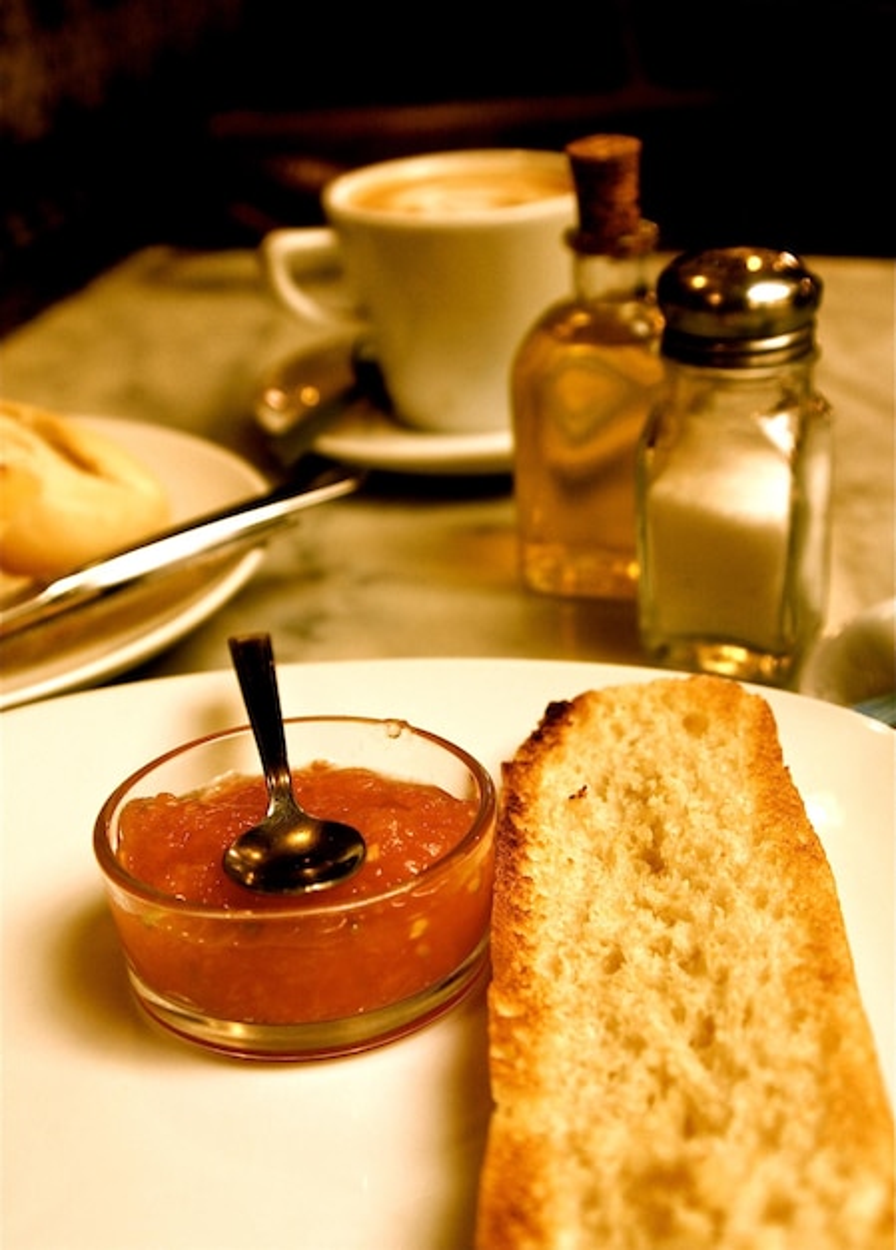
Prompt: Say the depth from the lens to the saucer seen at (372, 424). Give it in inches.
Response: 25.9

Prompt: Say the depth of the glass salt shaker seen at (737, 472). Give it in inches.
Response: 20.0

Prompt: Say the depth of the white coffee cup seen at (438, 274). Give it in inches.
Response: 24.3

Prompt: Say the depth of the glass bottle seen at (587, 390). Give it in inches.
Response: 21.6

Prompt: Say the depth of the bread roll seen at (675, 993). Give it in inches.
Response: 15.6

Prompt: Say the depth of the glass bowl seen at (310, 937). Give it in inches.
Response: 15.8

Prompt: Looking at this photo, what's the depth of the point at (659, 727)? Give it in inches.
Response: 18.1

